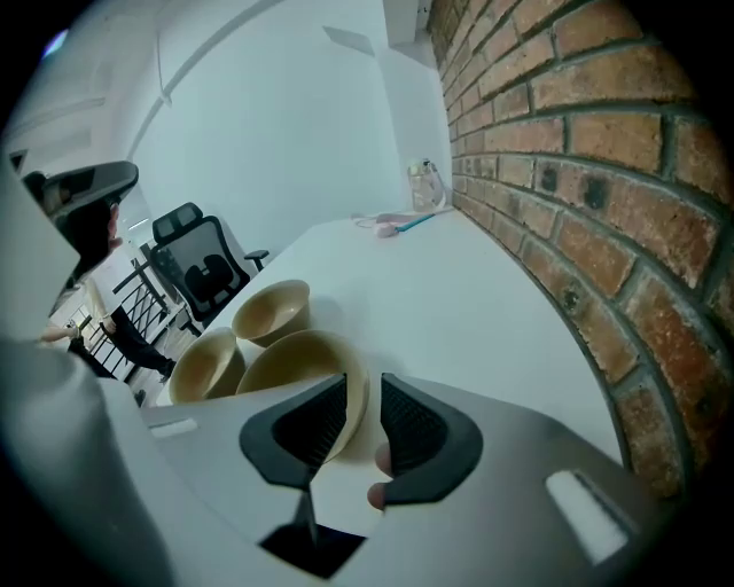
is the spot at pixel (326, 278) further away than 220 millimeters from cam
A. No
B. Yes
B
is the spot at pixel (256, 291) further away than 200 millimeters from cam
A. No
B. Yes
B
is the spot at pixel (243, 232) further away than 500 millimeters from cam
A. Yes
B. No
A
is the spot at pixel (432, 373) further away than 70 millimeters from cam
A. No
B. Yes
B
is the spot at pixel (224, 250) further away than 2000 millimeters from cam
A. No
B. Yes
A
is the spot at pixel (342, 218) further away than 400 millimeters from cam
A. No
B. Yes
B
